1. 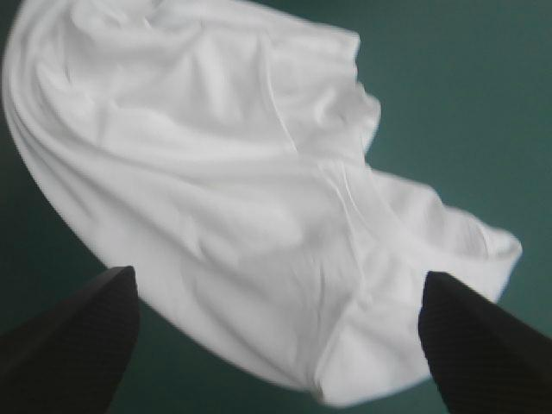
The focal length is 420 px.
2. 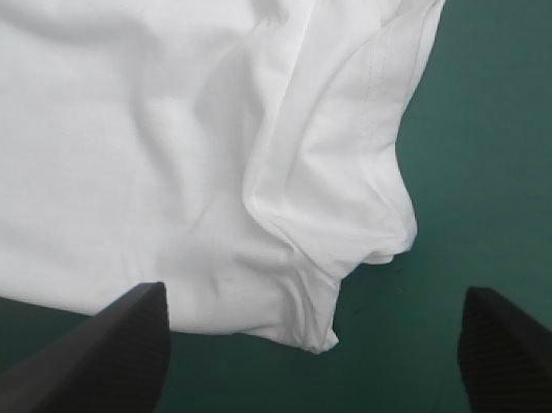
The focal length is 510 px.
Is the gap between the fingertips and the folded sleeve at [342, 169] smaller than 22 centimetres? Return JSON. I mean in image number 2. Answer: {"value": true}
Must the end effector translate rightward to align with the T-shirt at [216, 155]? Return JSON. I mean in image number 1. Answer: {"value": false}
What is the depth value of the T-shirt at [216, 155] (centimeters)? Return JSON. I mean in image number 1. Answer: {"value_cm": 31.2}
